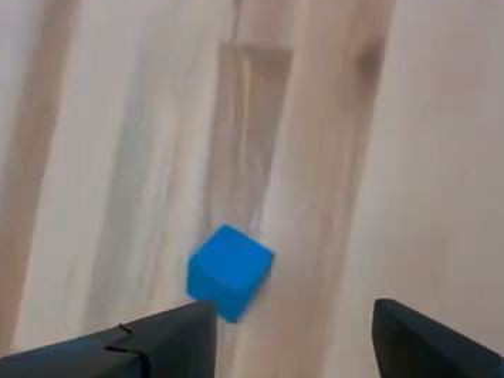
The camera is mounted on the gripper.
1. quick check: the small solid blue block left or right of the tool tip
left
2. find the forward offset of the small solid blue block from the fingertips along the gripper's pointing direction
0.103 metres
